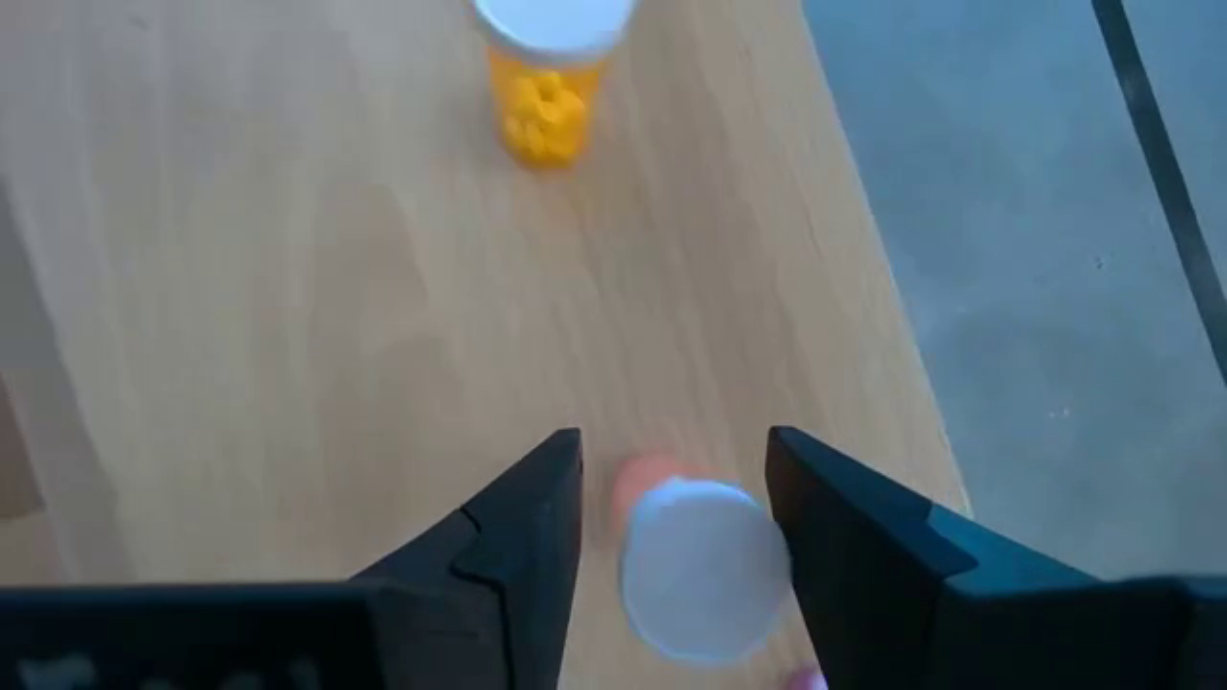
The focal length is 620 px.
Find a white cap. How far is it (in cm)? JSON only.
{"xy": [704, 549], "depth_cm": 9.3}
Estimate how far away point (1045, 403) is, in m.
1.268
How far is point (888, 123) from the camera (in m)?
1.234
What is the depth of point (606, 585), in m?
0.154
